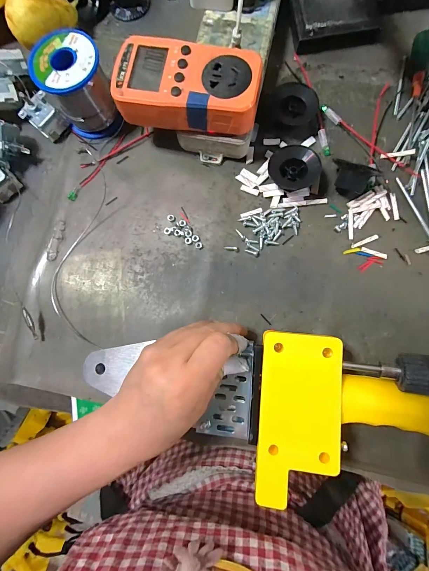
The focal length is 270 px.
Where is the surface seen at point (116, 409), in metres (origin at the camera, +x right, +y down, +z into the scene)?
(-0.074, 0.093, 0.203)

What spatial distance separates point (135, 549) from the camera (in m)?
0.175

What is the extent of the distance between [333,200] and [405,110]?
0.412 ft

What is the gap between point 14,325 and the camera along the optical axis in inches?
10.53

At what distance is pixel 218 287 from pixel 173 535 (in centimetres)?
19.3

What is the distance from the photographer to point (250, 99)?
0.226 meters

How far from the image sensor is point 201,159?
0.942 feet

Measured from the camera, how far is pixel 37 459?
0.202 meters

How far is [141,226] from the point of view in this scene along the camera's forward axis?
0.938ft

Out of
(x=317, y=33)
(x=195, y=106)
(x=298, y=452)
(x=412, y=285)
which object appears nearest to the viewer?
(x=298, y=452)

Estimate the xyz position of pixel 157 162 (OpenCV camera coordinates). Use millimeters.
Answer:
(-62, -134, 294)

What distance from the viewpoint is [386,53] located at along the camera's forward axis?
29.6cm

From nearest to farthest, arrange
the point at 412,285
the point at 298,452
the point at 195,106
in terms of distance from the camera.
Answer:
the point at 298,452 → the point at 195,106 → the point at 412,285

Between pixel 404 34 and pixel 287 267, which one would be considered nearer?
pixel 287 267

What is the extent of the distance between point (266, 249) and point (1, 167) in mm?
292

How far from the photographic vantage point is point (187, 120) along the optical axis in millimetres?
243

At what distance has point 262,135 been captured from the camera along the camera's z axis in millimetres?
290

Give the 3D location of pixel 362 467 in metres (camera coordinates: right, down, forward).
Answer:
(0.133, 0.165, 0.243)

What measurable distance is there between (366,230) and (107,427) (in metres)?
0.289

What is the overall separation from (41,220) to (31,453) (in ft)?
0.726

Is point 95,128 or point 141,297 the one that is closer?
point 141,297

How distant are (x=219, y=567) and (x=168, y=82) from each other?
14.01 inches

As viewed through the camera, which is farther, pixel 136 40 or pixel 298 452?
pixel 136 40
